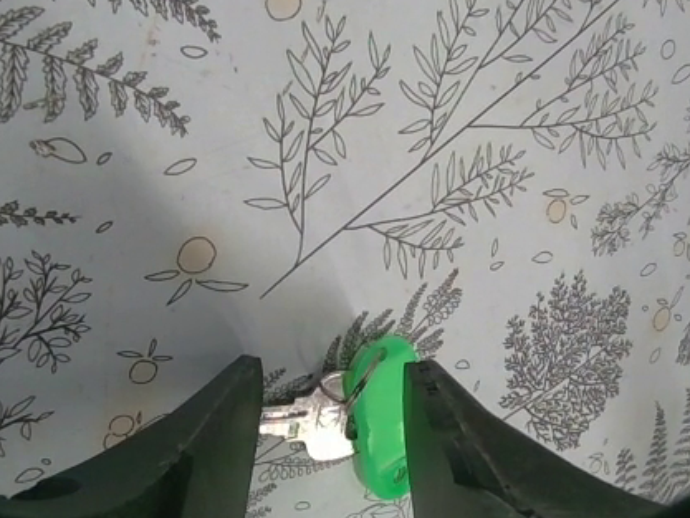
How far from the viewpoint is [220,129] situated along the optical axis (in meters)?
0.14

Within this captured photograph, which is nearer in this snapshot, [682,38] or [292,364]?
[292,364]

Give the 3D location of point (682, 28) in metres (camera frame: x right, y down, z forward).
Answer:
(0.103, -0.070, 0.199)

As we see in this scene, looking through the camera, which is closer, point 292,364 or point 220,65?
point 220,65

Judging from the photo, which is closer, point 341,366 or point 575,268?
point 341,366

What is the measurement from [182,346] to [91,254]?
2.8cm

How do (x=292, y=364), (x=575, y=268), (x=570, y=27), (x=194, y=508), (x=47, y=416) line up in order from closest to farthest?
(x=194, y=508)
(x=47, y=416)
(x=292, y=364)
(x=570, y=27)
(x=575, y=268)

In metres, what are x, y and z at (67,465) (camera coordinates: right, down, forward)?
(-0.059, 0.044, 0.133)

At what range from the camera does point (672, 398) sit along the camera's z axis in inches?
9.46

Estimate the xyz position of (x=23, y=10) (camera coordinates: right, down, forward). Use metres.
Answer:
(-0.056, -0.043, 0.114)

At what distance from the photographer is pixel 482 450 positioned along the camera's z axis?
8.8cm

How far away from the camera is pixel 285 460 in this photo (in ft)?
0.53

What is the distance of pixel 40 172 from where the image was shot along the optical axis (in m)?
0.12

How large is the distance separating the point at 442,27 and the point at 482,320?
3.11 inches

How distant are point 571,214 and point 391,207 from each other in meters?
0.07

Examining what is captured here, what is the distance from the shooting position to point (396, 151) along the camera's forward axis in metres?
0.16

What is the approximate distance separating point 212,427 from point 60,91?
68 millimetres

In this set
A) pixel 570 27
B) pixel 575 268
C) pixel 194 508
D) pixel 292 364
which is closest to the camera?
pixel 194 508

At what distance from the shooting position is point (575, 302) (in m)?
0.20

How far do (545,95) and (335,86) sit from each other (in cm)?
6.5

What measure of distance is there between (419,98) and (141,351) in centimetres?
8.7

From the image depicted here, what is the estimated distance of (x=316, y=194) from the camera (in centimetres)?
14.9

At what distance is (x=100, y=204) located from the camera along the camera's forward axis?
126 millimetres
